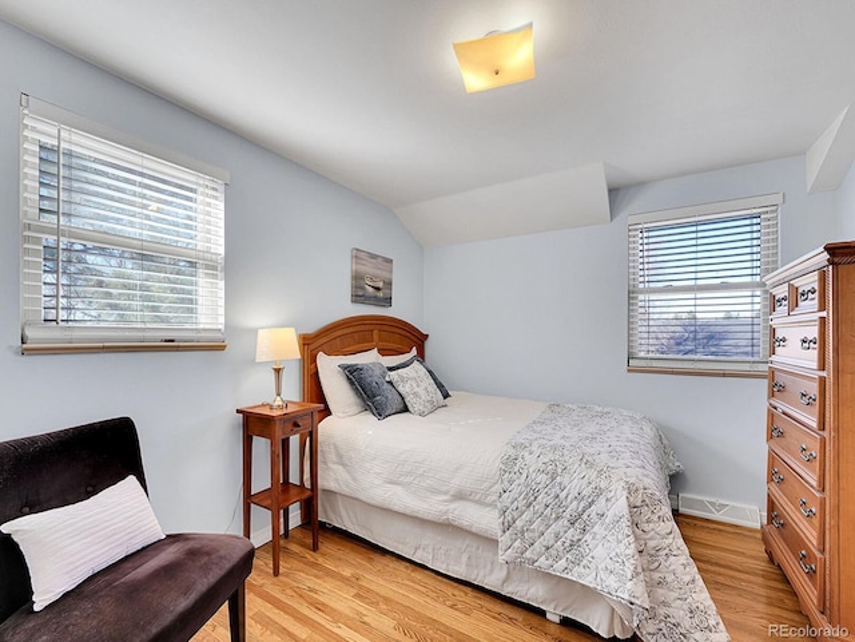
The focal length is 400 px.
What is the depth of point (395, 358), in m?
3.488
